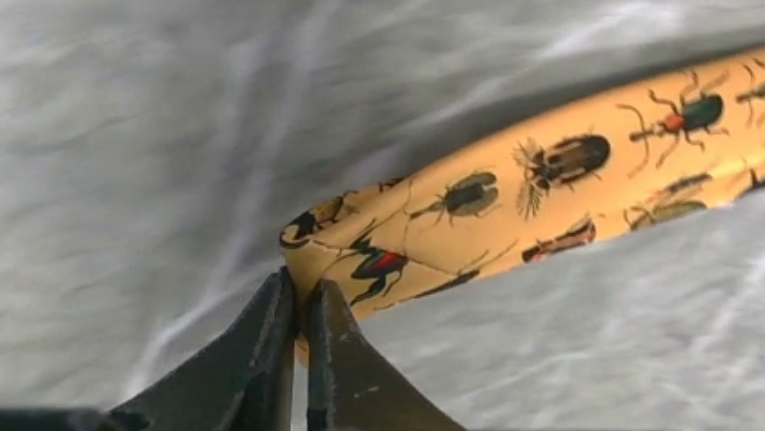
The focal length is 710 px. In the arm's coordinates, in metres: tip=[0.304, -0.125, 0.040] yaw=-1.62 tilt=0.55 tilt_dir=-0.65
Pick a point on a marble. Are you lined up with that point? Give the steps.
Marble: at (91, 20)
Spot straight below the gripper: (270, 229)
Gap right in the picture ≈ -0.036 m
Gap up in the picture ≈ 0.052 m
Picture right, in the arm's axes = (cos(yaw), sin(yaw)) = (cos(-1.62), sin(-1.62)) = (-0.049, -0.999)
Picture up, in the arm's axes = (-sin(yaw), cos(yaw)) = (0.999, -0.049)
Move = gap right × picture right + gap up × picture up = -0.036 × (-0.049, -0.999) + 0.052 × (0.999, -0.049) = (0.054, 0.033) m
New position = tip + move = (0.304, -0.125) + (0.054, 0.033) = (0.358, -0.092) m
Length of the move = √(0.054² + 0.033²) = 0.063 m
Lined up (within 0.02 m)? 0.063 ≥ 0.02, so no
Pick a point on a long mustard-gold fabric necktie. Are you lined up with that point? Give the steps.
Long mustard-gold fabric necktie: at (665, 148)
Spot straight below the gripper: (270, 229)
Gap right in the picture ≈ 0.104 m
Gap up in the picture ≈ 0.014 m
Picture right, in the arm's axes = (cos(yaw), sin(yaw)) = (cos(-1.62), sin(-1.62)) = (-0.049, -0.999)
Picture up, in the arm's axes = (-sin(yaw), cos(yaw)) = (0.999, -0.049)
Move = gap right × picture right + gap up × picture up = 0.104 × (-0.049, -0.999) + 0.014 × (0.999, -0.049) = (0.009, -0.105) m
New position = tip + move = (0.304, -0.125) + (0.009, -0.105) = (0.313, -0.230) m
Length of the move = √(0.009² + (-0.105)²) = 0.105 m
Lined up (within 0.02 m)? 0.105 ≥ 0.02, so no
